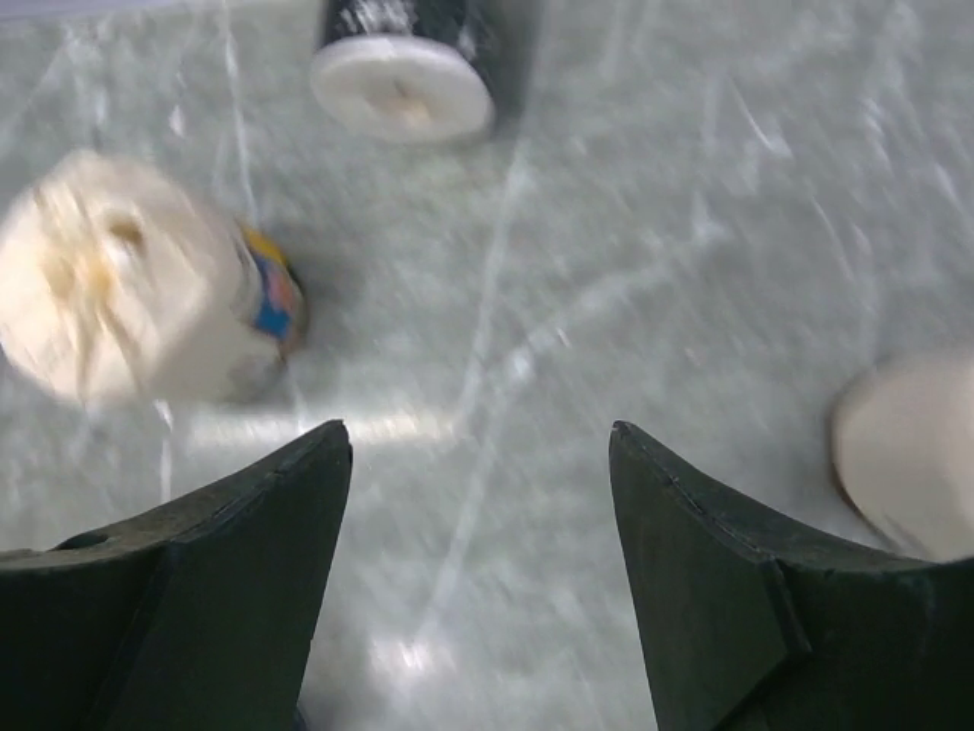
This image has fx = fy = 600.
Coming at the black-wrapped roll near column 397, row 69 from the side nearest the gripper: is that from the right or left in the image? right
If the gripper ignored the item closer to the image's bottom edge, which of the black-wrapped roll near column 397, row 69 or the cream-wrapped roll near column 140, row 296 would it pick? the black-wrapped roll
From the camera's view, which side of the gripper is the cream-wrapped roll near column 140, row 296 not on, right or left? right
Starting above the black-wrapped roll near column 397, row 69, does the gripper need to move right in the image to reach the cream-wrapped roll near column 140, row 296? no
